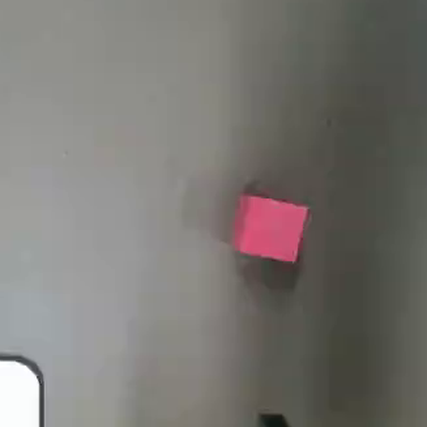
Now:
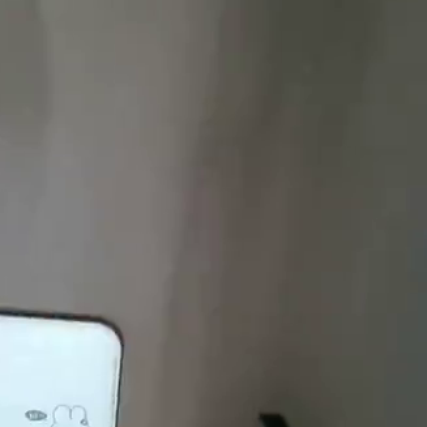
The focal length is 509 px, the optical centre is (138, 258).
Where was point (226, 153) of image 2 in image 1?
[129, 191]
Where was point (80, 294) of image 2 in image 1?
out of view
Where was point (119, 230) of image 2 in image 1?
[32, 269]
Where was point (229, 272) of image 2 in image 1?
[141, 306]
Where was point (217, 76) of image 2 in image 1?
[115, 119]
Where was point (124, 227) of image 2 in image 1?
[37, 266]
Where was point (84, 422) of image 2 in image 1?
out of view
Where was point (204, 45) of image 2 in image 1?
[100, 91]
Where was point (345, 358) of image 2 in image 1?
[266, 390]
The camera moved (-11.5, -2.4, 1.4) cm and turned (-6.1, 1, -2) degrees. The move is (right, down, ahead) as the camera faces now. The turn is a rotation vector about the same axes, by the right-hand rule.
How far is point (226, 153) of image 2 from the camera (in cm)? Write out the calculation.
Same point in image 1: (129, 191)
Lens distortion: small
With the camera's turn undone = (129, 191) rotated by (6.1, -1, 2) degrees = (123, 134)
Parallax in x = 123 − 226 = -103 px
Pixels from centre = 123 − 138 = -15 px
Depth = (focal length × move right − pixels from centre × move ahead) ÷ parallax = (509 × (-11.5) − (-15) × 1.4) ÷ (-103) = (-5853.5 − (-21)) ÷ (-103) = -5832.5 ÷ (-103) = 56.6 cm
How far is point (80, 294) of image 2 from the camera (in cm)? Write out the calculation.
Same point in image 1: out of view, so can't triangulate
Depth ≈ 61.1 cm
